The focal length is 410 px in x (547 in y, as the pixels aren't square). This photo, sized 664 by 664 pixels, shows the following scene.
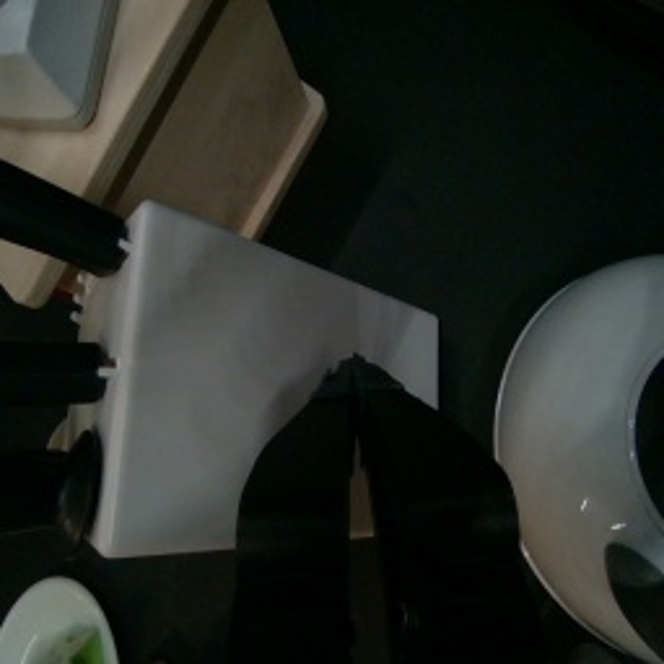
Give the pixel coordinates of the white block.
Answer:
(234, 338)

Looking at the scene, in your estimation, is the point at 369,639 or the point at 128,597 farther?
the point at 128,597

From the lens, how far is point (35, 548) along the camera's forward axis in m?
0.27

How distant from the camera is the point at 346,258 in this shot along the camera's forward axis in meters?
0.23

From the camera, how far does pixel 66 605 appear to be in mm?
246

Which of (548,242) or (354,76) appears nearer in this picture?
(548,242)

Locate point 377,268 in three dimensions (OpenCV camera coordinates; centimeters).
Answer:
(2.3, -2.5, 22.0)

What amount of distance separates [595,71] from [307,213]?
0.526 ft

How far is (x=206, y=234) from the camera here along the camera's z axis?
0.11 meters

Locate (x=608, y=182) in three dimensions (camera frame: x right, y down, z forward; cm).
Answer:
(13.2, -5.3, 19.5)

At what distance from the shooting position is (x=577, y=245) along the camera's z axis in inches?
7.64

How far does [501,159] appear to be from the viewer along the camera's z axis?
0.21 metres

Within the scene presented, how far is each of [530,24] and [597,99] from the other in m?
0.05

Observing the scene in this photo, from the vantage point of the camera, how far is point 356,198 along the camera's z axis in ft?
0.76

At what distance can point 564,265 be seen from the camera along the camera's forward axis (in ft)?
0.64

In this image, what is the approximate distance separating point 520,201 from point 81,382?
7.80 inches

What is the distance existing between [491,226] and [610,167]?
5.9 cm
